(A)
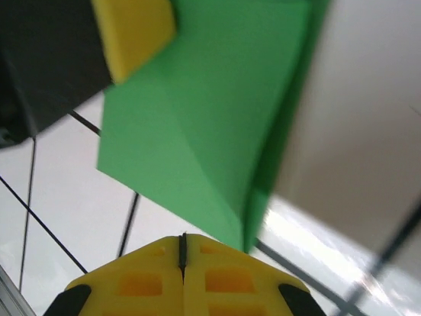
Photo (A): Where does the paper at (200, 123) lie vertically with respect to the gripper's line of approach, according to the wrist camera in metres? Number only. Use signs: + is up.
0.022
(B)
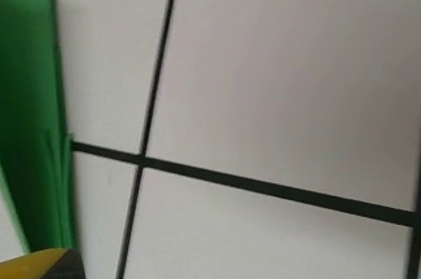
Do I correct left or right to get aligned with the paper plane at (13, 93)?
left
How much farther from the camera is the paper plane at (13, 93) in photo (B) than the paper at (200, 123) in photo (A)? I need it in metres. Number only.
0.104
